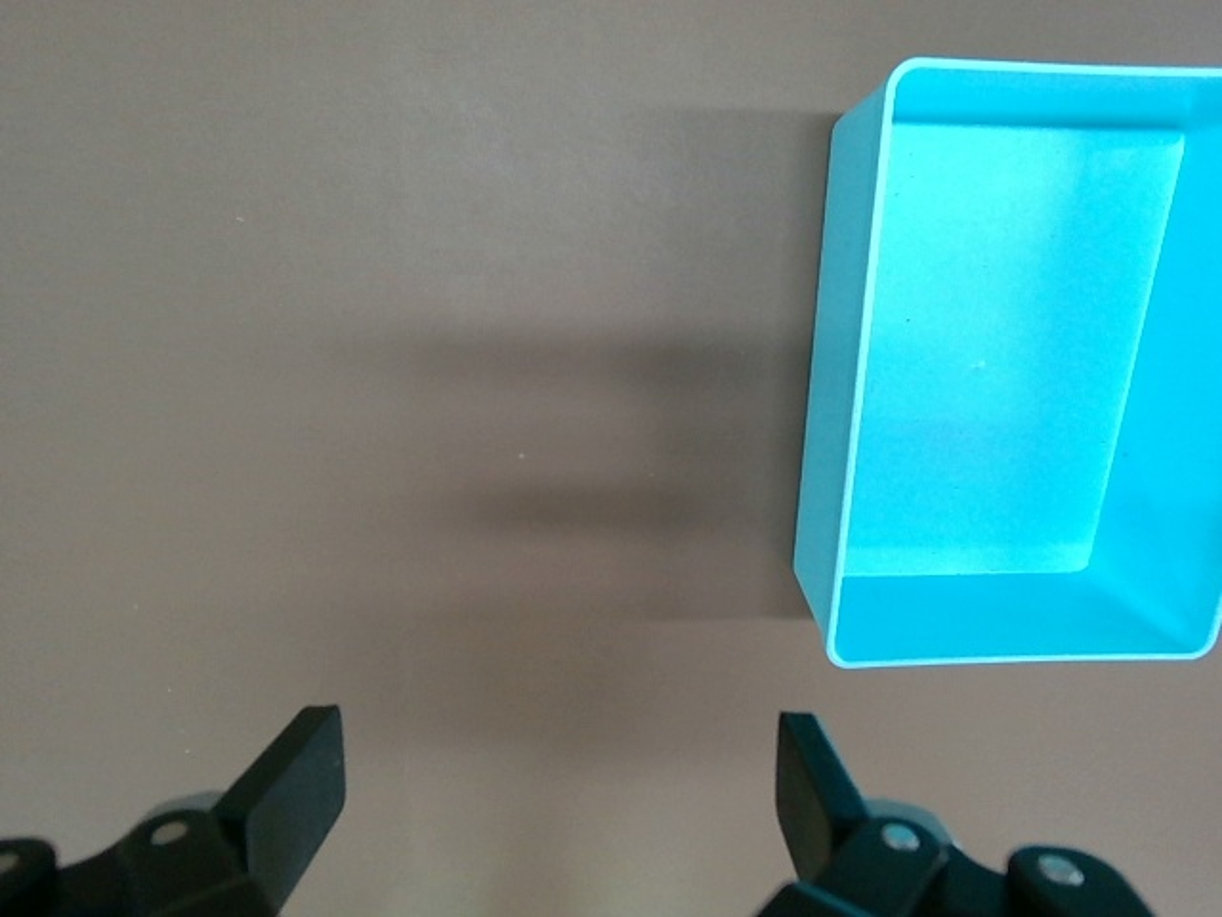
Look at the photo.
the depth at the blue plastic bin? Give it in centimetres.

From the lens, the blue plastic bin is about 50.3 centimeters away.

